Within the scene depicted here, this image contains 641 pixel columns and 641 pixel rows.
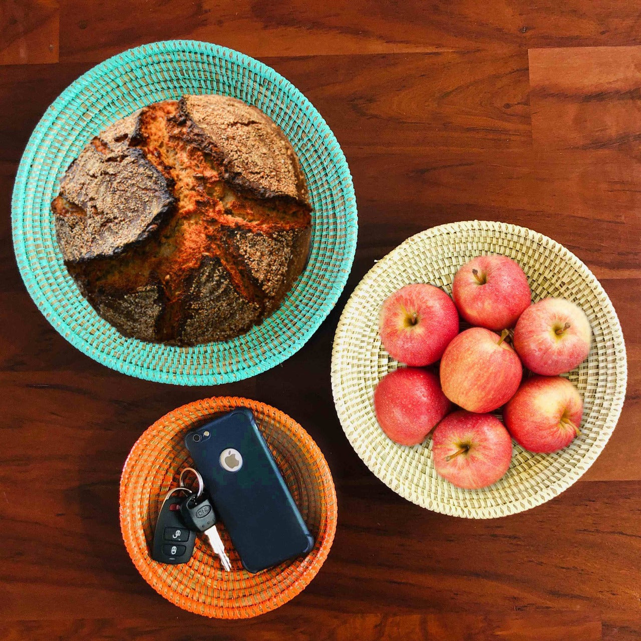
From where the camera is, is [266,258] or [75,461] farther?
[75,461]

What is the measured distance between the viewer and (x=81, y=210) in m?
0.65

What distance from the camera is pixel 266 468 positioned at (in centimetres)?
79

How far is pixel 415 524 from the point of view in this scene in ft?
2.79

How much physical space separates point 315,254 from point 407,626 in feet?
1.94

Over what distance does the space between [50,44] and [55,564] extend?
31.7 inches

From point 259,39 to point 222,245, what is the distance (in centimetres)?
40

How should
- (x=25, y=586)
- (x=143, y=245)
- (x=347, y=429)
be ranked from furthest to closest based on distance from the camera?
(x=25, y=586) > (x=347, y=429) > (x=143, y=245)

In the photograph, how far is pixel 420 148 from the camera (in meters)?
0.83

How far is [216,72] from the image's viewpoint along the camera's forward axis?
723 millimetres

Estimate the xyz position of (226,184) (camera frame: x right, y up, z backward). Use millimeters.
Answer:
(-107, 155, -625)

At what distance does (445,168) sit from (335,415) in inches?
16.2

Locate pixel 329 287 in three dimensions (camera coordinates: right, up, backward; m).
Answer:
(0.01, 0.04, -0.71)

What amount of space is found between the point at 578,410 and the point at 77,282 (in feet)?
2.11

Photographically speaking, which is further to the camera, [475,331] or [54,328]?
[54,328]

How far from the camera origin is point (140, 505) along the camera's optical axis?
31.1 inches

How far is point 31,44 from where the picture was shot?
33.1 inches

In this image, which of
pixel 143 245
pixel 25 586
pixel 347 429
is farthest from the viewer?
pixel 25 586

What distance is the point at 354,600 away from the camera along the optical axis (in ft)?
2.81

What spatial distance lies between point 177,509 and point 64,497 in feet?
0.68

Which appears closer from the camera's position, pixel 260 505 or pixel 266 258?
pixel 266 258

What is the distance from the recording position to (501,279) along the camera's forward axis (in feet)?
2.24

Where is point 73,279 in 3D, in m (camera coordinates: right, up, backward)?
(-0.31, 0.05, -0.70)
